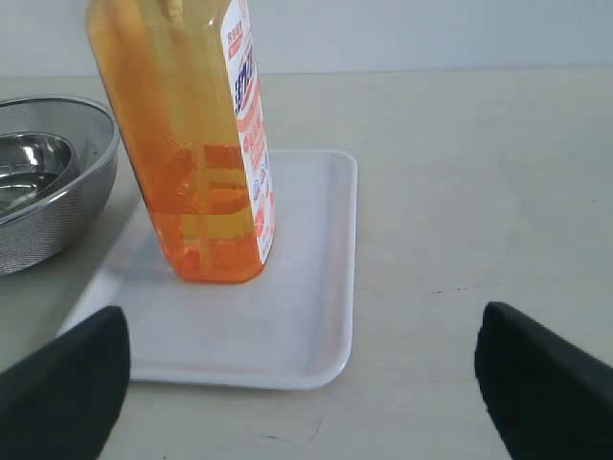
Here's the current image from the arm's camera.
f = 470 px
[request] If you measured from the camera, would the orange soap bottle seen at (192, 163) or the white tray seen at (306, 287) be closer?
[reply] That's the orange soap bottle.
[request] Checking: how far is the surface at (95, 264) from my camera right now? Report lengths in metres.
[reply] Somewhere near 0.392 m.
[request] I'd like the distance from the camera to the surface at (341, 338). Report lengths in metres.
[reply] 0.312 m, roughly.
